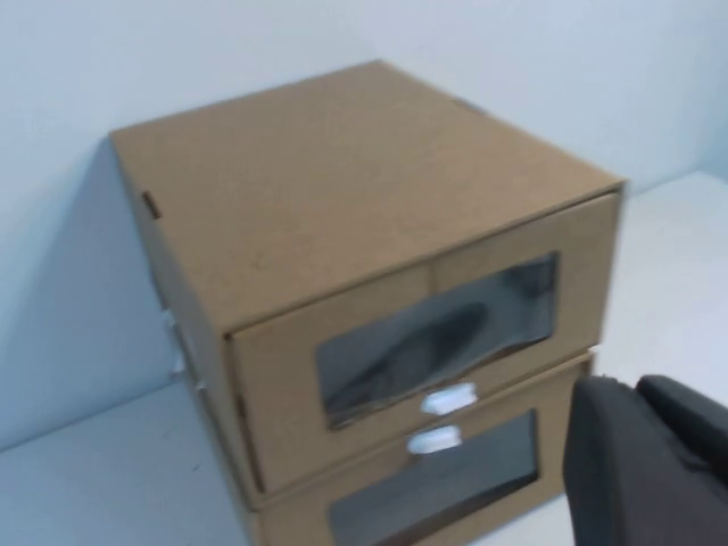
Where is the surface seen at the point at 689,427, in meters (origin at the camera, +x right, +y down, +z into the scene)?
(0.046, 0.020, 0.096)

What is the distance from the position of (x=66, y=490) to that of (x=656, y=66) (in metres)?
0.82

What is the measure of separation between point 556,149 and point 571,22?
14.05 inches

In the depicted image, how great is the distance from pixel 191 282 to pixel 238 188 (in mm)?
115

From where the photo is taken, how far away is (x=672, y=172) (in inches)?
39.07

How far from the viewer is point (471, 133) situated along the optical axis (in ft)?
1.73

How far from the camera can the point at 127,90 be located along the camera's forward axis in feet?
1.95

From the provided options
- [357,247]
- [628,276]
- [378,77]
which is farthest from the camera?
[628,276]

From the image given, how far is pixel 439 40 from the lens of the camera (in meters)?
0.71

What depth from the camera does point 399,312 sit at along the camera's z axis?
0.42 meters

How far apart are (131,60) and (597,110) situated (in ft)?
1.85

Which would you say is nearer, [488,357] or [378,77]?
[488,357]

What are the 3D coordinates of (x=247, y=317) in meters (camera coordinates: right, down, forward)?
(-0.057, 0.019, 0.360)

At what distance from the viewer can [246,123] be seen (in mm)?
587

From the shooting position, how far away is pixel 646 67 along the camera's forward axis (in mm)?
862

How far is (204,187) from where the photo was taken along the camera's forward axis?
491 millimetres

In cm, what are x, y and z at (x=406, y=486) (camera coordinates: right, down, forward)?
(3.7, 14.9, 50.5)

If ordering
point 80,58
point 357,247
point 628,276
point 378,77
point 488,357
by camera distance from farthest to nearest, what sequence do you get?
1. point 628,276
2. point 378,77
3. point 80,58
4. point 488,357
5. point 357,247

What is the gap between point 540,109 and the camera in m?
0.82

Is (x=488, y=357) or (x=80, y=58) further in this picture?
(x=80, y=58)

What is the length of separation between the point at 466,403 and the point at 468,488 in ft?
0.35

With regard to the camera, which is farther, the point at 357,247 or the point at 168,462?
the point at 168,462

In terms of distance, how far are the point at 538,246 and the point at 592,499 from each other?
0.34 m
